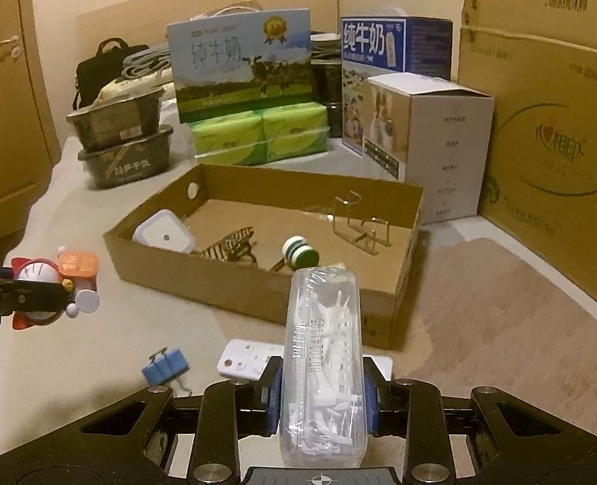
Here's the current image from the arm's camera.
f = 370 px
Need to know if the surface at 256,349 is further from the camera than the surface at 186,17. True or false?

false

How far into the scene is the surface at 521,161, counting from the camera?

41.1 centimeters

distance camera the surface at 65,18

125.9 centimeters

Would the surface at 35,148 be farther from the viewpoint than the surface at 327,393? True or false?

true

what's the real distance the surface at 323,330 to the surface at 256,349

20.1 centimeters

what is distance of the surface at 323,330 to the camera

12.9 centimeters

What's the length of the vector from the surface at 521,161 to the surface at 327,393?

43.6 centimeters

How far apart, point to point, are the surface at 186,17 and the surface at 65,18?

60.0 centimeters

